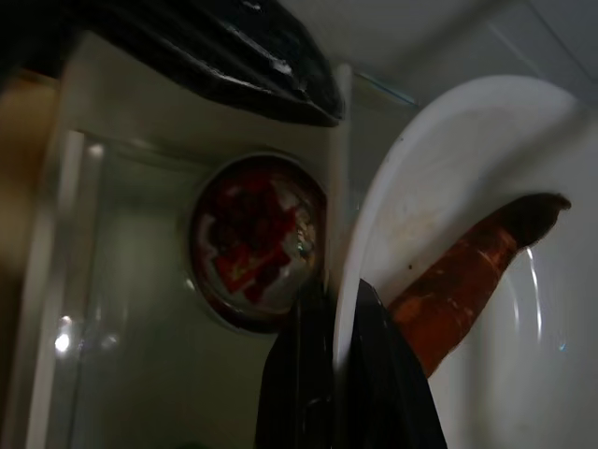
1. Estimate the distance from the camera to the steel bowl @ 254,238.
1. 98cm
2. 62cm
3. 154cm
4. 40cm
4
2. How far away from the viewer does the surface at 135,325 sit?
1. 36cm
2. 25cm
1
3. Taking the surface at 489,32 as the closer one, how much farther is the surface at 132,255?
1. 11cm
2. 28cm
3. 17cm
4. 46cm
3
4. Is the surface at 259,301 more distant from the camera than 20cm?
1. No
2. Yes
2
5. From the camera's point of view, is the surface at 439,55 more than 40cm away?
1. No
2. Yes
1
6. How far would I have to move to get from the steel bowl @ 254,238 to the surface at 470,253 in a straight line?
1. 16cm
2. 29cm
2
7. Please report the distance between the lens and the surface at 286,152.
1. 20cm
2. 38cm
2
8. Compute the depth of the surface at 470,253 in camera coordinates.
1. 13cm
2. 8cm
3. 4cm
1
